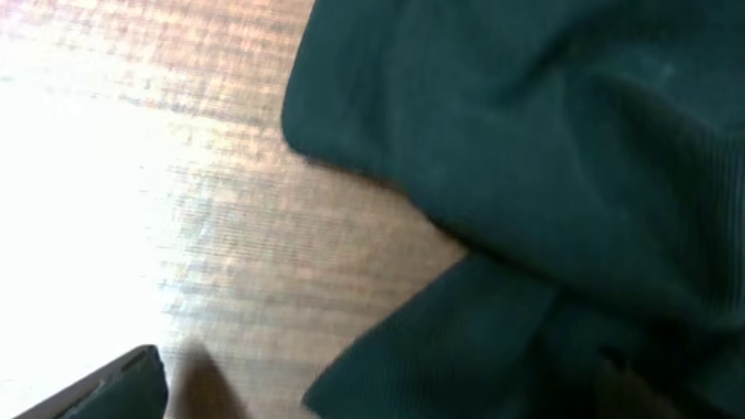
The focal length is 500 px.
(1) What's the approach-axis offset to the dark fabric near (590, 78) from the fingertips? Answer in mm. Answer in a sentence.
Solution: The gripper's remaining advance to be level with the dark fabric is 50 millimetres.
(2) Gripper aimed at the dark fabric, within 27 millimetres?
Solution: No.
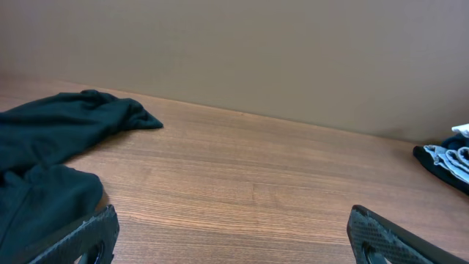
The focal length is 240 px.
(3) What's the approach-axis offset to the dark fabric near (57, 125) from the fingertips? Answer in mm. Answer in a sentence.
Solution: The gripper's remaining advance to be level with the dark fabric near (57, 125) is 260 millimetres.
